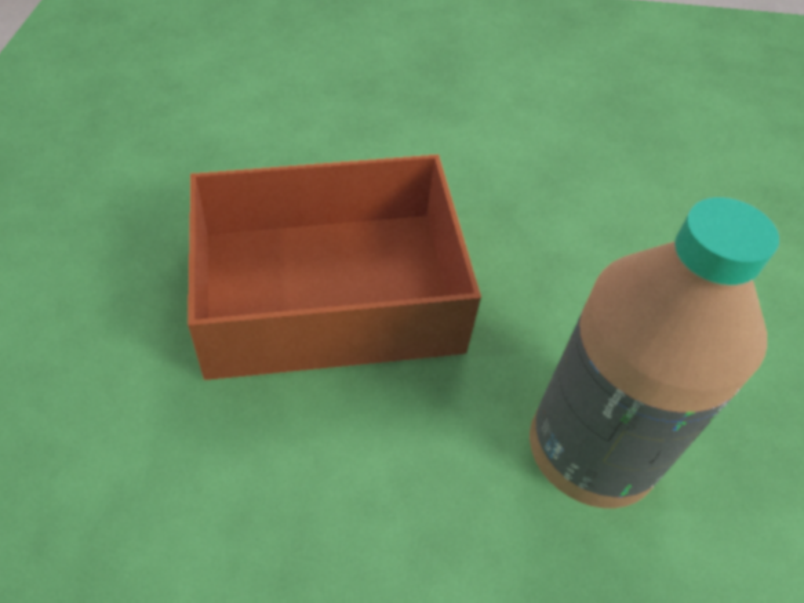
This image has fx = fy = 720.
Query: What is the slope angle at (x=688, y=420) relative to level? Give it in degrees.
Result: 90 degrees.
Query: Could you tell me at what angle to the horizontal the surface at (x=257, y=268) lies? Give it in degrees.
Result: 0 degrees.
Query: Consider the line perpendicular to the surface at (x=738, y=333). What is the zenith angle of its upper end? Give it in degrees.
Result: 58 degrees.
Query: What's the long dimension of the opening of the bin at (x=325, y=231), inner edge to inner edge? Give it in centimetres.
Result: 14.6 centimeters.
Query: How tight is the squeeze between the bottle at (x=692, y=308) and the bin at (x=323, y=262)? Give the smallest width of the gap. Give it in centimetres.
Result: 5.0 centimeters.
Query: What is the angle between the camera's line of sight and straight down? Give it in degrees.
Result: 37 degrees.
